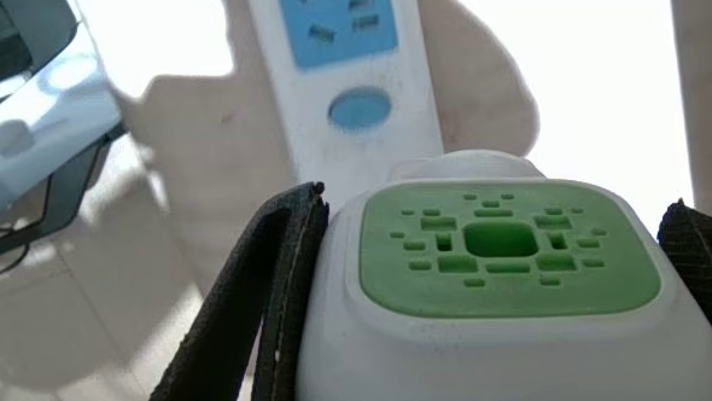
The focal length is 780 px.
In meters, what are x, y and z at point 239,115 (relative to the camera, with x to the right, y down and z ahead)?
(-0.040, -0.029, 0.277)

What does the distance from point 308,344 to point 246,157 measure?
7.96 inches

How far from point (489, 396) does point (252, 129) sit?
215mm

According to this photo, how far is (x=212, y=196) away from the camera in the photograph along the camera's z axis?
0.283 m

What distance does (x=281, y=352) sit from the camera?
0.086 m

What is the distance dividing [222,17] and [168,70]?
0.085 ft

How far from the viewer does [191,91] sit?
27.5 centimetres

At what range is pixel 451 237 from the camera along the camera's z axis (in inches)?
3.54

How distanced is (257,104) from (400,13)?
5.8 centimetres

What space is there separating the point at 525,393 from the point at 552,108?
22.8cm

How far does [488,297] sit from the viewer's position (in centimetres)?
8.1

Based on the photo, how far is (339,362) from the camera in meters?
0.079

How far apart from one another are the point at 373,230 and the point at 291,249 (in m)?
0.014

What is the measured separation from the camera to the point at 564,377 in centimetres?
7.4

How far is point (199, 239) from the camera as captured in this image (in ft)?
0.941

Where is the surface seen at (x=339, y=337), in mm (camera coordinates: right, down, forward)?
(-2, 14, 80)

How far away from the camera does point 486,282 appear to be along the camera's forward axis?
8.3 centimetres

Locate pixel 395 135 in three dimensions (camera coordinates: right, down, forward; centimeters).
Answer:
(1.4, -2.3, 28.0)
